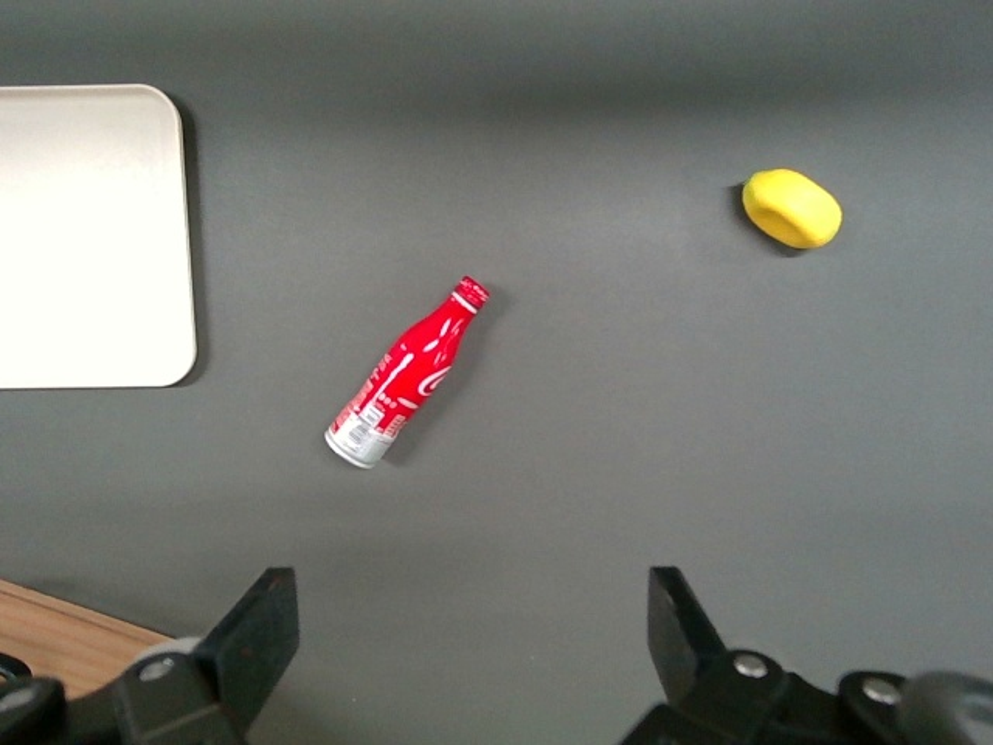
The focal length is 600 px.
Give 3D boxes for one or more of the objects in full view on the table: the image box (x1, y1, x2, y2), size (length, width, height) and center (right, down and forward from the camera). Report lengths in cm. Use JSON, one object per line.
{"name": "yellow lemon", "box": [742, 169, 842, 250], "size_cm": [8.3, 5.0, 5.6], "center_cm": [24.8, -13.9, 51.0]}

